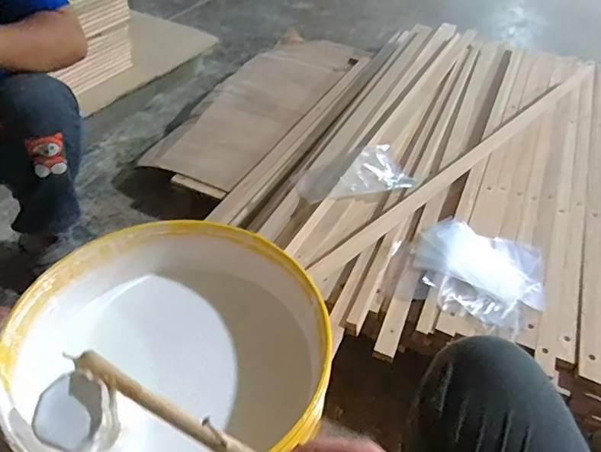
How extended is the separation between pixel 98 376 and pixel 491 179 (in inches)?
32.43

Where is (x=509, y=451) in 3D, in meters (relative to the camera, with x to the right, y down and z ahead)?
(0.216, 0.234, 0.500)

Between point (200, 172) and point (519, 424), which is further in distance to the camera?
point (200, 172)

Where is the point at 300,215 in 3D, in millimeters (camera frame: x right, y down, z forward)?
(-1, -18, 834)

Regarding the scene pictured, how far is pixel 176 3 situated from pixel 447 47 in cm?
135.2

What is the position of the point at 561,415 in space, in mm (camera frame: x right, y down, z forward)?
(272, 197, 503)

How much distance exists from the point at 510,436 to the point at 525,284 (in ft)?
1.056

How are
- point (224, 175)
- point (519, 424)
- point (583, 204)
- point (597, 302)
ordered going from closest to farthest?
point (519, 424)
point (597, 302)
point (583, 204)
point (224, 175)

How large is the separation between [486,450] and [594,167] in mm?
789

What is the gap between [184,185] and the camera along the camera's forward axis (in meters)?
1.071

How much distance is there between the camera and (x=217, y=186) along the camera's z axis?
1.072m

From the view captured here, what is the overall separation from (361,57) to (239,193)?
2.701 ft

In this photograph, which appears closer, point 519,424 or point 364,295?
point 519,424

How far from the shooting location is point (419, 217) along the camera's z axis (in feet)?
2.798

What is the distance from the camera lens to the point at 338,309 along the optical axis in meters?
0.693

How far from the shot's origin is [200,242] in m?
0.608

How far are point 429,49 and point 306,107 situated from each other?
39.9 centimetres

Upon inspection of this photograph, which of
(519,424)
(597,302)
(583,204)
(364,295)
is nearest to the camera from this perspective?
(519,424)

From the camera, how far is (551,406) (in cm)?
50.6

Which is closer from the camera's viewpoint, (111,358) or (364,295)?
(111,358)

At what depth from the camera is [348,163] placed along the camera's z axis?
2.920 ft

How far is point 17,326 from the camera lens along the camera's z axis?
1.596 ft

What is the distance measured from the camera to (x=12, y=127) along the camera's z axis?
0.745 meters
